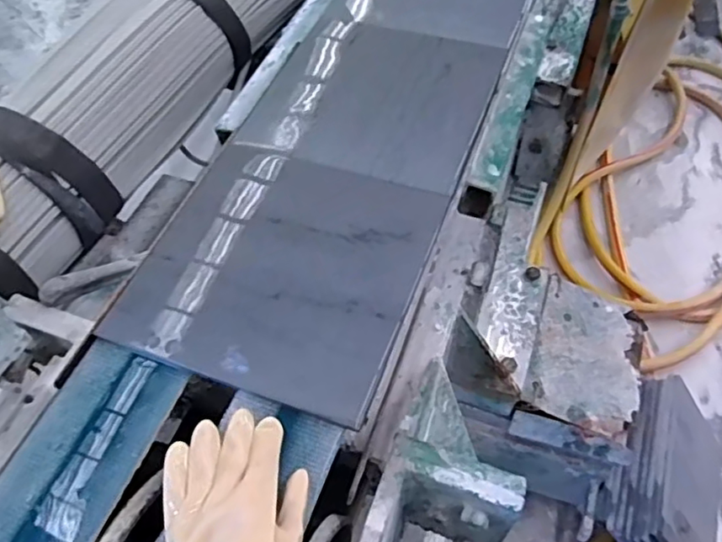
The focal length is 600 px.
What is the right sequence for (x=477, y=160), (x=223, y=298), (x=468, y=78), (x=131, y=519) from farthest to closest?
(x=468, y=78)
(x=477, y=160)
(x=223, y=298)
(x=131, y=519)

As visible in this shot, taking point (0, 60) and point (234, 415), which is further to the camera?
point (0, 60)

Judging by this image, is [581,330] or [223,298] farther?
[581,330]

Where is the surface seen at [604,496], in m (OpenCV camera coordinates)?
(0.399, 0.369, 0.977)

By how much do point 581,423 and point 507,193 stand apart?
1.421ft

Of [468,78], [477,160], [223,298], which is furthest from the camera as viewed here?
[468,78]

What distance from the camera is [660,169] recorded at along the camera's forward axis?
5.372 feet

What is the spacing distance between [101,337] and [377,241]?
310 millimetres

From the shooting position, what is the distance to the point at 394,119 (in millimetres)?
779

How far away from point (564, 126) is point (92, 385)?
814mm

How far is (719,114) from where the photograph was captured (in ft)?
5.705

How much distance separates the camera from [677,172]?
1.629 m

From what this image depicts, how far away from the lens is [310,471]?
540mm

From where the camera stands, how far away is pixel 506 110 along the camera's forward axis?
0.776 meters

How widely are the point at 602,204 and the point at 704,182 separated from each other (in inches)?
11.82

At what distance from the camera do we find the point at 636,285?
1.439 meters

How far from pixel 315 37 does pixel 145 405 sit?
570mm

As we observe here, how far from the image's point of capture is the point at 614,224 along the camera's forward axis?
1552 millimetres

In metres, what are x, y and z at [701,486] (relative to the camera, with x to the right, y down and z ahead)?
(0.631, 0.398, 1.106)

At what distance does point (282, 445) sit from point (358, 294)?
173mm

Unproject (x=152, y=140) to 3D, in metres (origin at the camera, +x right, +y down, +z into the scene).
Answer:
(-0.338, -0.212, 0.968)

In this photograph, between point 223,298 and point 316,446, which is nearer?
point 316,446

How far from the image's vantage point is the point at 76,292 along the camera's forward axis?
0.713m
